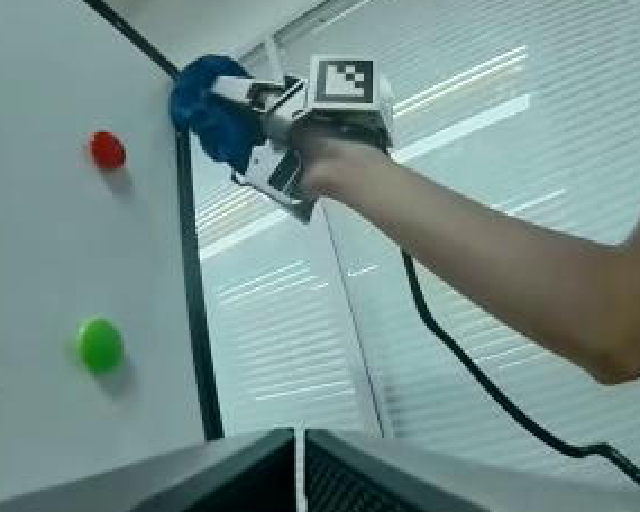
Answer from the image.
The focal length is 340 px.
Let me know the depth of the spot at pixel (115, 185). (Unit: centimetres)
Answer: About 22.5 cm
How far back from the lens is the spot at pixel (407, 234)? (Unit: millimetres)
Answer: About 288 mm
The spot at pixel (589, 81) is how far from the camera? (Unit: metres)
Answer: About 0.569 m
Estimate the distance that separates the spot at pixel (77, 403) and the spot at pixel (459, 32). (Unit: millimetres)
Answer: About 976 mm
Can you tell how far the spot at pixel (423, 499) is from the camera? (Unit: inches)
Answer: About 2.4 in
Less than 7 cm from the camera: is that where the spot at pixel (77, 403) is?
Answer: No
